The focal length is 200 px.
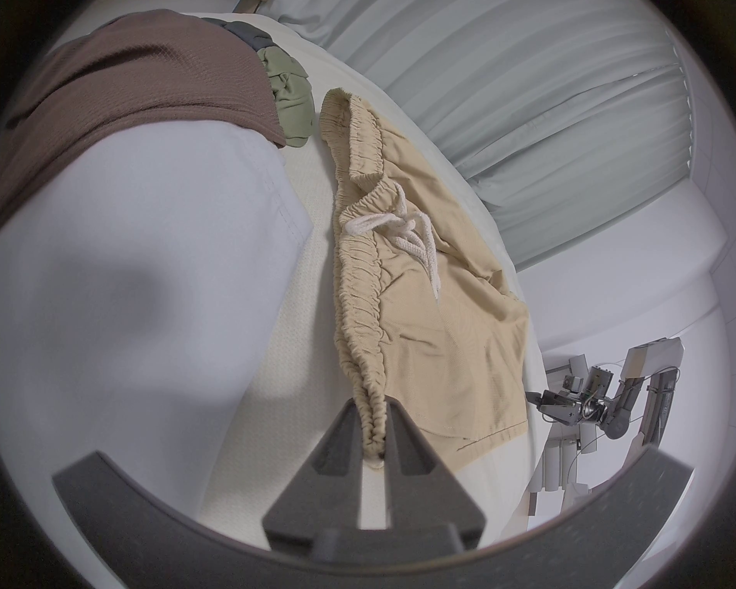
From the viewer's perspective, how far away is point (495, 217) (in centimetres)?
136.3

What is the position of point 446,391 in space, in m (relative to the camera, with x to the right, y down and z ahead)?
(0.059, 0.073, 0.136)

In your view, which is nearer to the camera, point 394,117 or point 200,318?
point 200,318

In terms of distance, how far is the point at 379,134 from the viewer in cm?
14.7

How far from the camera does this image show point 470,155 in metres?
0.98

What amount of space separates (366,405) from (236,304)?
2.50 inches

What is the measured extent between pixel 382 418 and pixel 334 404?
0.03 meters

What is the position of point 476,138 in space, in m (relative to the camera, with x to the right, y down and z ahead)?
(0.641, -0.924, 0.907)

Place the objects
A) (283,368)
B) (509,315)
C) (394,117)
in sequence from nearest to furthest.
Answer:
(283,368) < (509,315) < (394,117)

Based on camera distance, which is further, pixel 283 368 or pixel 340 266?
pixel 340 266

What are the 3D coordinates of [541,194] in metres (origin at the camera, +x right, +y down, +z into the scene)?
(1.271, -0.737, 1.086)

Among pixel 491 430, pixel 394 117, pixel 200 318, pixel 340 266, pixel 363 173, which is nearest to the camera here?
pixel 200 318

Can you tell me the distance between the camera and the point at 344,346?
94 millimetres

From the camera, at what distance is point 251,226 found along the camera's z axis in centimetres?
7.3

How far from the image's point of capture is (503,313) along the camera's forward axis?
0.902ft

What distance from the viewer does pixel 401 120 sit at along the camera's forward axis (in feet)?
1.93

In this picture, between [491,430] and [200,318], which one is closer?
[200,318]

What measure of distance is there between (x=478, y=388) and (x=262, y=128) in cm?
27.8

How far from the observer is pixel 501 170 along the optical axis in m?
1.03

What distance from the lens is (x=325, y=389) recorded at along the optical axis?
0.09m

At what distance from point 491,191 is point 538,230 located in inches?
27.35

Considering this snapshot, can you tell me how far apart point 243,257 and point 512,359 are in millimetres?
354

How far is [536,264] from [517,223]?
646 mm
